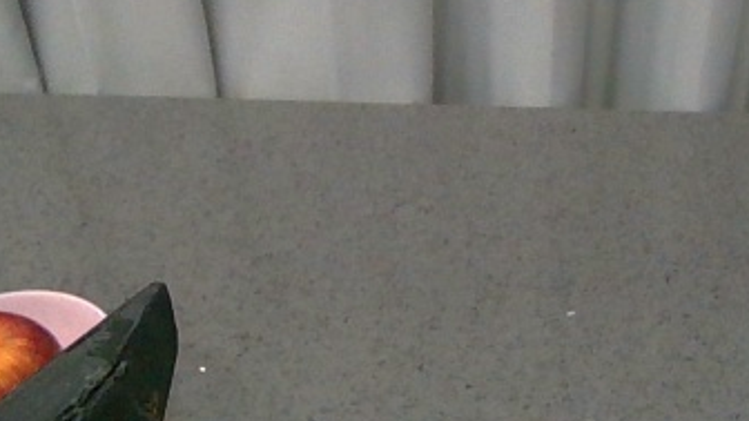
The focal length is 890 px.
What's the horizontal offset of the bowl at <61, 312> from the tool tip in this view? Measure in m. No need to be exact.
left: 0.21
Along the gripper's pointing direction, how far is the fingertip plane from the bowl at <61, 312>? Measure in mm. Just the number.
260
